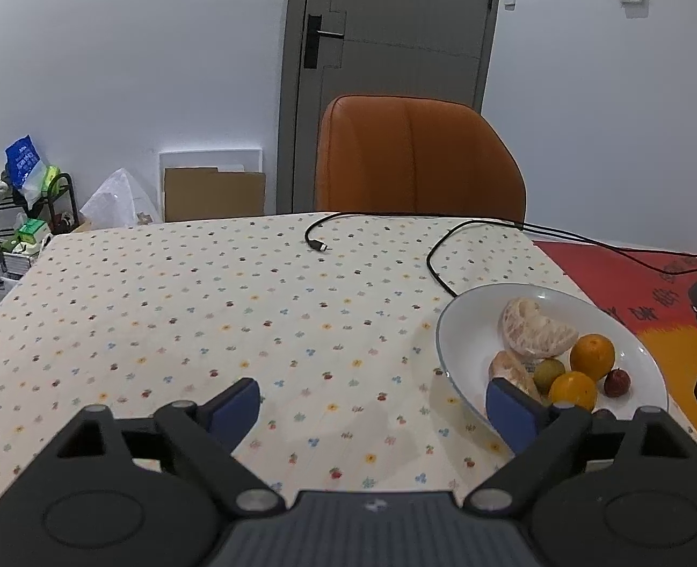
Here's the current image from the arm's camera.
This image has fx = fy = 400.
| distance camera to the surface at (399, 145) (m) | 0.69 |
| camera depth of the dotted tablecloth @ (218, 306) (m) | 0.36 |
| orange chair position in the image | (417, 161) |
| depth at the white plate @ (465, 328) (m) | 0.32 |
